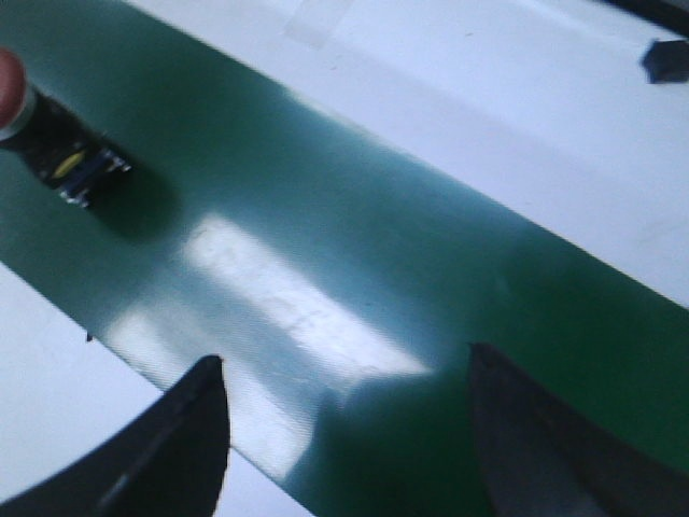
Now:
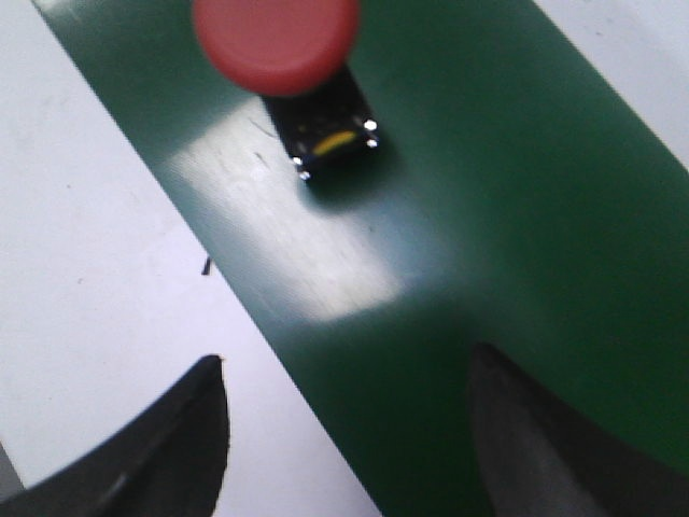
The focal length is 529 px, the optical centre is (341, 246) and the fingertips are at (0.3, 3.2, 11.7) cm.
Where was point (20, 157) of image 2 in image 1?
out of view
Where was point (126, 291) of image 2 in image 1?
[28, 377]
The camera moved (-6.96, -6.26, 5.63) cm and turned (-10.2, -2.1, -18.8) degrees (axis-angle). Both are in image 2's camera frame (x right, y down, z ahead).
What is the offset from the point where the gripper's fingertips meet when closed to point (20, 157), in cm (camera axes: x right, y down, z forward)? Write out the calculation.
Same point in image 1: out of view, so can't triangulate
Depth by eye ~ 27.8 cm
Right of the camera ~ -16.6 cm
Down from the camera ~ -4.6 cm
Offset = (right, down, depth) - fingertips = (-16.6, -4.6, 27.8) - (0.3, 3.2, 11.7) = (-16.9, -7.8, 16.1) cm
Between the fingers? no
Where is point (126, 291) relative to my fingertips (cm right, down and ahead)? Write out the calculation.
Same point in image 1: (28, 377)
Lens distortion: small
Without the rotation = (28, 377) rotated by (10.2, 2.1, 18.8) degrees = (47, 180)
Disparity in y = 180 - 291 = -111 px
Pixels from centre = 180 - 246 = -66 px
Depth = (focal length * move down - pixels from centre * move ahead) / disparity = (529 * (-6.26) - (-66) * 5.63) / (-111) = (-3311.54 - (-371.58)) / (-111) = -2939.96 / (-111) = 26.5 cm
Right of the camera = (x - centre x) * depth / focal length = (126 - 341) * 26.5 / 529 = -10.8 cm
Down from the camera = (y - centre y) * depth / focal length = (291 - 246) * 26.5 / 529 = 2.3 cm
Offset = (right, down, depth) - fingertips = (-10.8, 2.3, 26.5) - (0.3, 3.2, 11.7) = (-11.1, -0.9, 14.8) cm
Between the fingers? no
